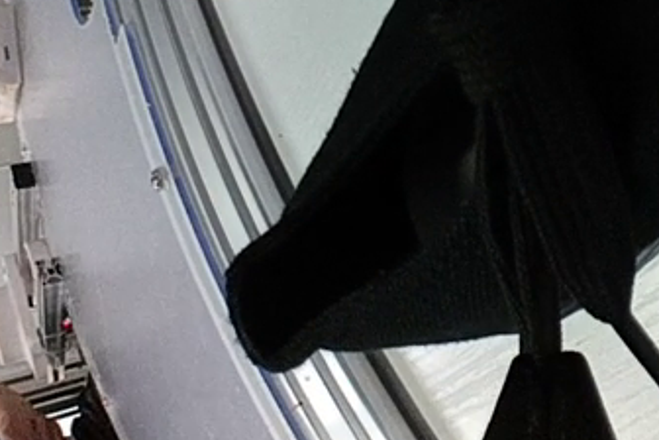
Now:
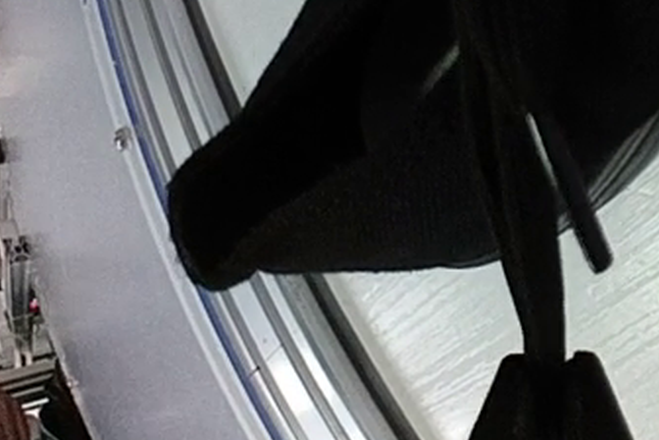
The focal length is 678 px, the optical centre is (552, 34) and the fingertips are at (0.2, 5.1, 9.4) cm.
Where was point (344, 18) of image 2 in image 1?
[380, 131]
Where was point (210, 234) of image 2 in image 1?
[269, 322]
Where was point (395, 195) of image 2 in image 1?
[447, 287]
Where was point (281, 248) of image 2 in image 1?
[339, 332]
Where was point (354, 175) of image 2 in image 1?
[407, 272]
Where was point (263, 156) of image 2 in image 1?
[316, 249]
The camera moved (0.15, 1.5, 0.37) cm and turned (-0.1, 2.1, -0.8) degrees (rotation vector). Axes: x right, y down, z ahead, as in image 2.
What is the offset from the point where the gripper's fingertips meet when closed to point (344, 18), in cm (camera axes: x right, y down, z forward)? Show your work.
Match in image 1: (380, 131)
Lens distortion: small
With the camera's turn undone = (380, 131) rotated by (0.1, -2.1, 0.8) degrees = (352, 128)
Disparity in y = 128 - 18 = 110 px
Pixels from centre = 128 - 34 = 94 px
Depth = (focal length * move down - pixels from centre * move ahead) / disparity = (678 * 1.5 - 94 * 0.37) / 110 = (1017 - 34.78) / 110 = 982.22 / 110 = 8.9 cm
Right of the camera = (x - centre x) * depth / focal length = (344 - 552) * 8.9 / 678 = -2.7 cm
Down from the camera = (y - centre y) * depth / focal length = (18 - 34) * 8.9 / 678 = -0.2 cm
Offset = (right, down, depth) - fingertips = (-2.7, -0.2, 8.9) - (0.2, 5.1, 9.4) = (-2.9, -5.3, -0.5) cm
Between the fingers? no
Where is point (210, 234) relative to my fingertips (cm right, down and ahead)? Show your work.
Match in image 1: (269, 322)
Lens distortion: too large to triangulate
Depth ≈ 9.5 cm
Right of the camera ≈ -5.4 cm
Down from the camera ≈ 3.2 cm
Offset = (right, down, depth) - fingertips = (-5.4, 3.2, 9.5) - (0.2, 5.1, 9.4) = (-5.6, -1.9, 0.1) cm
Between the fingers? no
